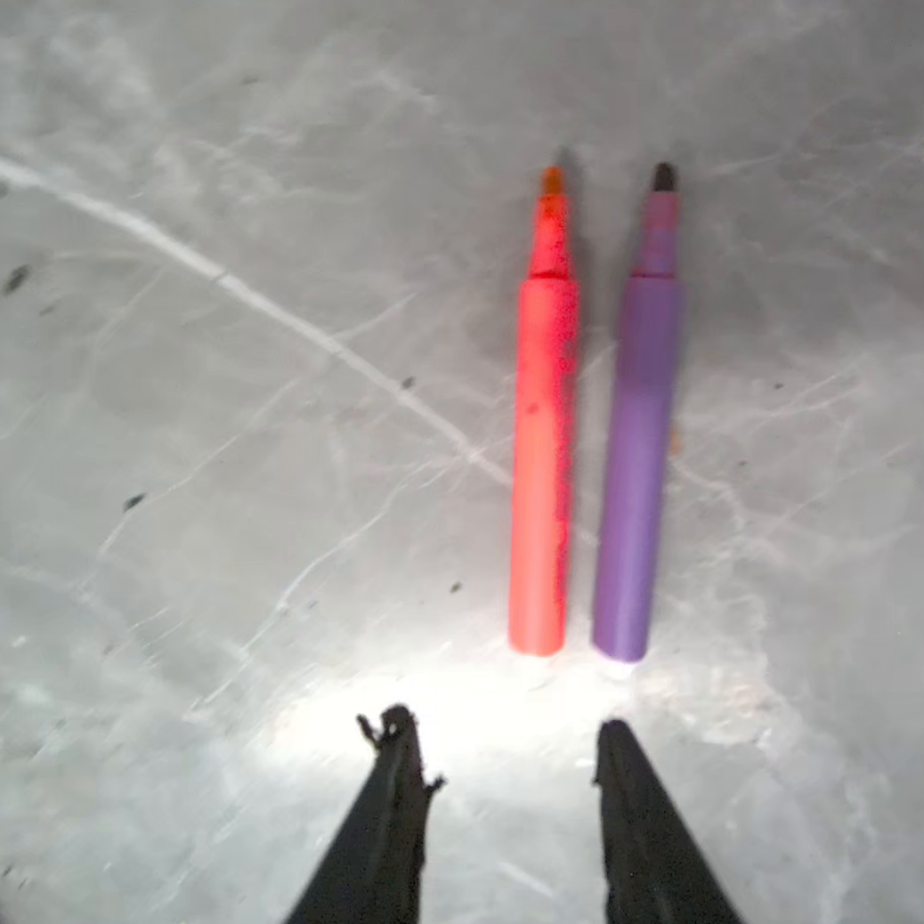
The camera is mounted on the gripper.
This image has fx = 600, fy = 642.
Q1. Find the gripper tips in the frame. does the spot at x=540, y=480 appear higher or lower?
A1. higher

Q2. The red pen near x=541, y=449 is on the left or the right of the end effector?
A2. right

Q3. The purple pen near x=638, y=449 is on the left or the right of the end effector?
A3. right

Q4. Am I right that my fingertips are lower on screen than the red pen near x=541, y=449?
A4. yes

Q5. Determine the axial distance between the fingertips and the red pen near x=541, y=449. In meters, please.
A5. 0.070 meters

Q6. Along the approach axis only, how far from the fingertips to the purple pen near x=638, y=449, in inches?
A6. 2.7 inches

